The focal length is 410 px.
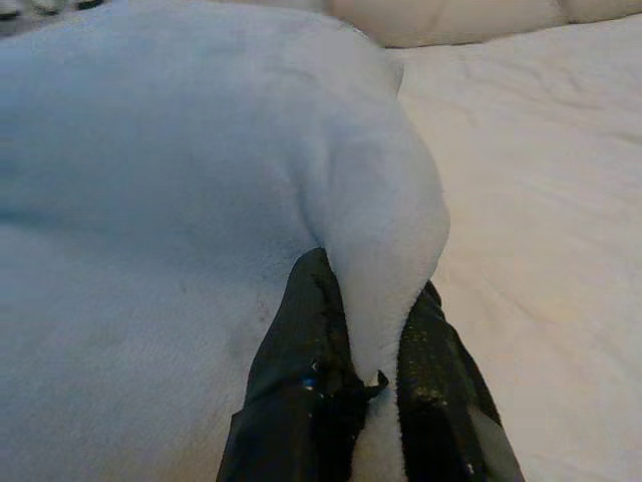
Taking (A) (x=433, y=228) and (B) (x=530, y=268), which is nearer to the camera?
(A) (x=433, y=228)

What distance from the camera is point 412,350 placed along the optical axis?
0.201 feet

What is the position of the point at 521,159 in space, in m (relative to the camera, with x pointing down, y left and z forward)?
(-0.099, -0.253, 0.516)

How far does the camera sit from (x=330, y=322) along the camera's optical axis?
0.065 m

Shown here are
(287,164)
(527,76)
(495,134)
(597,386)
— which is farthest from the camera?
(527,76)

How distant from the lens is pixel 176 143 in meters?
0.112

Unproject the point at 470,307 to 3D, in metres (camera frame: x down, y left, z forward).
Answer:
(0.059, -0.126, 0.344)

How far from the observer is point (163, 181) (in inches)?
4.44

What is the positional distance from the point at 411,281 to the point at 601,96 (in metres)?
0.703

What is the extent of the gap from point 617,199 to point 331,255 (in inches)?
17.83

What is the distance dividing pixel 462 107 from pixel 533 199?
28.9 centimetres

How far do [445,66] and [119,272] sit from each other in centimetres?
87.5

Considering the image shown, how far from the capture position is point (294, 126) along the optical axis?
0.343 ft

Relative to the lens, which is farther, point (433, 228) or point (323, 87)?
point (323, 87)

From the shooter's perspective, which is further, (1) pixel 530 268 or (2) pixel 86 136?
(1) pixel 530 268

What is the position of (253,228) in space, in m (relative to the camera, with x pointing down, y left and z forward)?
(-0.002, 0.018, 0.108)

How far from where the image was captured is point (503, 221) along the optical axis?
0.425 m

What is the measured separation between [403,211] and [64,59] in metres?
0.123

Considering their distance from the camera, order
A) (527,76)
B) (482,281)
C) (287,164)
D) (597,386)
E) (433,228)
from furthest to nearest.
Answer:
(527,76) → (482,281) → (597,386) → (287,164) → (433,228)

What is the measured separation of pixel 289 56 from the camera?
0.405 feet

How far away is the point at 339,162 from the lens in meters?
0.094

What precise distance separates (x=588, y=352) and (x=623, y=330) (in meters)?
0.035

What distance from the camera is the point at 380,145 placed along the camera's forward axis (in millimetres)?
92
